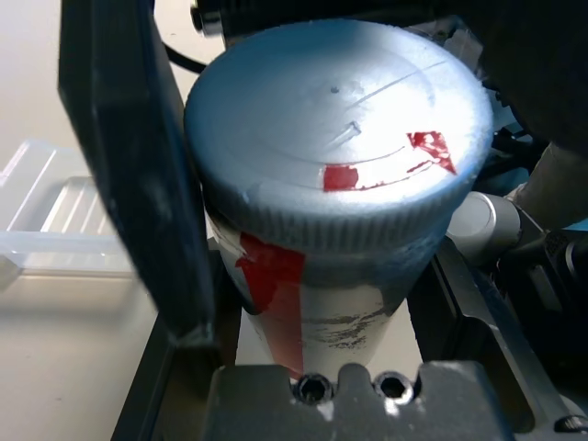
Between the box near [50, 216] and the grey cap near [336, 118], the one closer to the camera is the grey cap.
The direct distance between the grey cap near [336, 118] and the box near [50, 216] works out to 0.27 meters.
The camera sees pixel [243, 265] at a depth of 0.08 meters.
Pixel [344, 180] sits 0.06 meters from the camera.
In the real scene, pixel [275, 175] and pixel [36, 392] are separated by 0.22 meters, point to point.
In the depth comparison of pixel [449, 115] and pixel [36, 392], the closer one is pixel [449, 115].
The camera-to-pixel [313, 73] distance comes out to 0.08 meters.
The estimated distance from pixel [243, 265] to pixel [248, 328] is 0.17 meters.
